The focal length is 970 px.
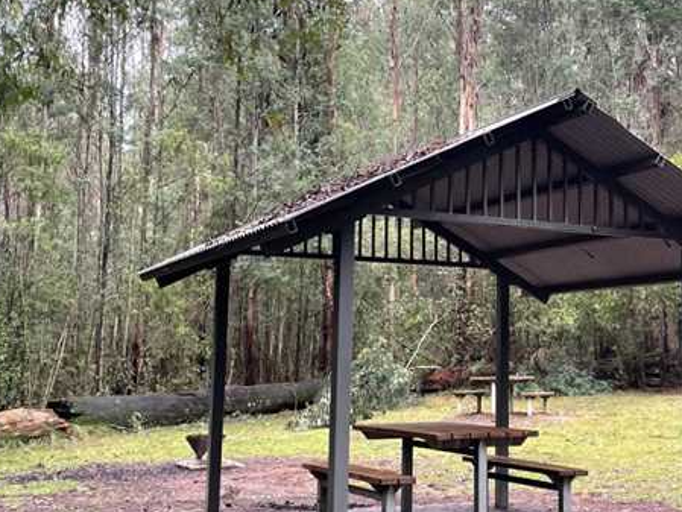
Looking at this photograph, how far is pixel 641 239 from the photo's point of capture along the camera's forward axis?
6.27 metres

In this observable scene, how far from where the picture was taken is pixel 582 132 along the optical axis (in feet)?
18.5

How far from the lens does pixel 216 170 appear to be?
18.4m

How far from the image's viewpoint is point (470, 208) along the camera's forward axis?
20.0ft

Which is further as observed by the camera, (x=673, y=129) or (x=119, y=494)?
(x=673, y=129)

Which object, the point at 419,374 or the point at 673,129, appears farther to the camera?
the point at 673,129

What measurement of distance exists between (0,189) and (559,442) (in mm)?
9522

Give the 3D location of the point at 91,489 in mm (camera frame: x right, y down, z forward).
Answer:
(-2297, 2170, 9472)

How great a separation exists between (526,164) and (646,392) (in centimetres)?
1430

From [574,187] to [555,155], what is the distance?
251mm

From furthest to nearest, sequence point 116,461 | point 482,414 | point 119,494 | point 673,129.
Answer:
point 673,129 → point 482,414 → point 116,461 → point 119,494

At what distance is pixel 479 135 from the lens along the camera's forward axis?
5.26 meters

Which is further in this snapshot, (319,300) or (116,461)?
(319,300)

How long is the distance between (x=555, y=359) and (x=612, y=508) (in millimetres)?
12470

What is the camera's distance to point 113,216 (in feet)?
56.2

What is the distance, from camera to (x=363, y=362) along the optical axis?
15.6 metres

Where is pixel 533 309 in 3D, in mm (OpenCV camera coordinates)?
(4009, 1105, 19957)

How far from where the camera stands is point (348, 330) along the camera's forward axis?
16.9 feet

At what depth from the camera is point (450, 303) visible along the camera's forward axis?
1988 cm

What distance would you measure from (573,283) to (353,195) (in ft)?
10.1

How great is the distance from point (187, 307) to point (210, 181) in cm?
225

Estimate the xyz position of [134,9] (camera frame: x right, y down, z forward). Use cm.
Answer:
(-136, -163, 654)

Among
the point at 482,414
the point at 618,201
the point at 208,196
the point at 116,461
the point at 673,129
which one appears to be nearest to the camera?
the point at 618,201
